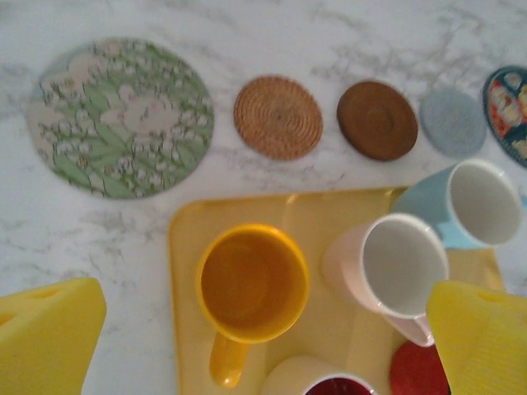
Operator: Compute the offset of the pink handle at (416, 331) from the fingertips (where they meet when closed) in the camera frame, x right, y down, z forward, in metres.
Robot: 0.127, 0.083, 0.171
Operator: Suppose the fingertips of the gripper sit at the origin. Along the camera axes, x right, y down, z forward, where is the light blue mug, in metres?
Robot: 0.217, -0.024, 0.238
